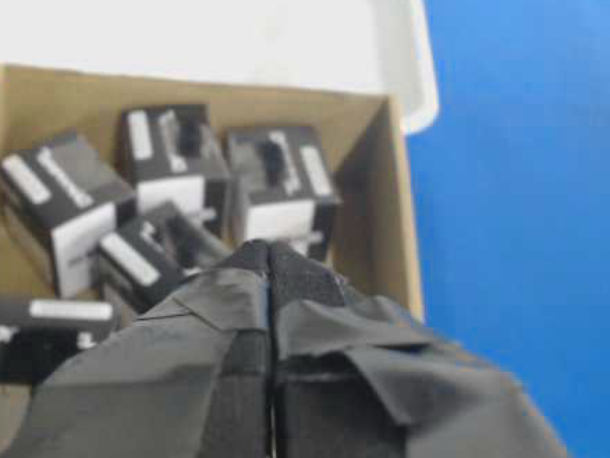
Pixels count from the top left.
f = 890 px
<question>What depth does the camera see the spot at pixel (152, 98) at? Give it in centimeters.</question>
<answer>About 49.2 centimeters.</answer>
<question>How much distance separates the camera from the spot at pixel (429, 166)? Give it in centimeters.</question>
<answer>About 56.7 centimeters.</answer>
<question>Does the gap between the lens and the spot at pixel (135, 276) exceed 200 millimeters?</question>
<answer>Yes</answer>
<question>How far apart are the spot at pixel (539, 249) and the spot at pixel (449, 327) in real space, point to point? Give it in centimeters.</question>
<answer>It's about 8.7 centimeters.</answer>
